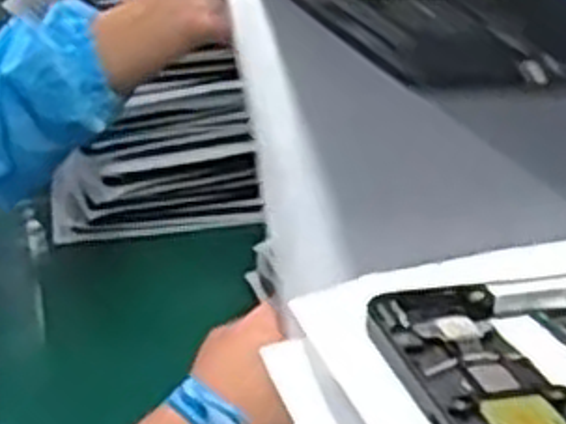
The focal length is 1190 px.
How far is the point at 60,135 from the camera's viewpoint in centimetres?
79.9

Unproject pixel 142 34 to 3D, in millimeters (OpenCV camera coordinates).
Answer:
(-91, -116, 770)

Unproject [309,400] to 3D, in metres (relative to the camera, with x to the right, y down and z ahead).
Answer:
(0.006, 0.045, 0.286)

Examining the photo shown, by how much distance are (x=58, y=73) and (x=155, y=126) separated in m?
0.190

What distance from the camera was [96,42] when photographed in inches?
30.24

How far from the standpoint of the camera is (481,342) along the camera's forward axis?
11.06 inches

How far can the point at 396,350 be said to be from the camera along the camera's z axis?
277 mm

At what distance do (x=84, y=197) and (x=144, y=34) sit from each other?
0.758 feet

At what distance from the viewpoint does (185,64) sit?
958mm

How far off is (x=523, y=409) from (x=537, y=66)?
31.2 cm

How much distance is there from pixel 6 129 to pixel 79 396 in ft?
0.758

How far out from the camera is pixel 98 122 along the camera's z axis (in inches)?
31.47

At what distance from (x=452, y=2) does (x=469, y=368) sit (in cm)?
43.1

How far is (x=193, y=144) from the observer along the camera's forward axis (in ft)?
3.235

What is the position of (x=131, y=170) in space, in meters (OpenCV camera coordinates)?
(-0.124, -0.034, 0.971)

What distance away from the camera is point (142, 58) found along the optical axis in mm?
784

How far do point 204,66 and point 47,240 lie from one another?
193 millimetres

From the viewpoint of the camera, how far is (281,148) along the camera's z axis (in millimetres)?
688
